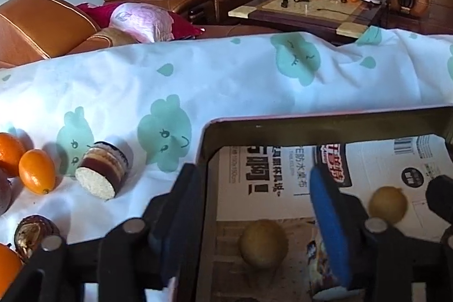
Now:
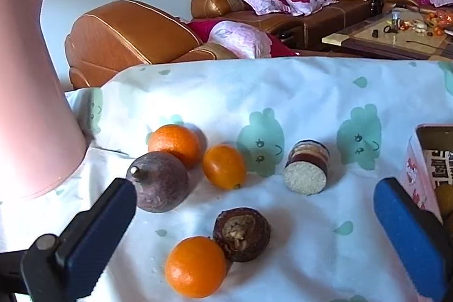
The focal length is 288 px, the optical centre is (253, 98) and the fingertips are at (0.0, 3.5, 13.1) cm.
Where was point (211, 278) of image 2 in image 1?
[2, 282]
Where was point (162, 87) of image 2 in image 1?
[1, 94]
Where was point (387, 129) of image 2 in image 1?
[196, 122]
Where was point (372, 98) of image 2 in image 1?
[176, 87]
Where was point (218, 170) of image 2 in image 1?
[27, 177]
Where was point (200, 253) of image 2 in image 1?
out of view
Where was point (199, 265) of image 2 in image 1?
out of view
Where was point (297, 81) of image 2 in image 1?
[105, 75]
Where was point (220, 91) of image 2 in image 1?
[41, 93]
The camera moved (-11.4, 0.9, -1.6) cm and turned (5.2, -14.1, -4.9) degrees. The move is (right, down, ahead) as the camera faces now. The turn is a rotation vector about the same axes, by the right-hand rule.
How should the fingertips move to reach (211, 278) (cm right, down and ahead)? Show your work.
Match in image 1: (2, 282)
Lens distortion: too large to triangulate
Depth by eye: about 13.8 cm
Right of the camera: about -2.4 cm
Down from the camera: about 10.1 cm
From the fingertips = (right, down, depth) - fingertips = (-2.4, 10.1, 13.8) - (0.0, 3.5, 13.1) = (-2.4, 6.6, 0.7) cm
Between the fingers? no
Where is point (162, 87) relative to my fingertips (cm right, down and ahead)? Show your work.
Match in image 1: (1, 94)
Lens distortion: too large to triangulate
Depth by eye: about 29.9 cm
Right of the camera: about -9.8 cm
Down from the camera: about -1.2 cm
From the fingertips = (right, down, depth) - fingertips = (-9.8, -1.2, 29.9) - (0.0, 3.5, 13.1) = (-9.8, -4.7, 16.8) cm
Between the fingers? no
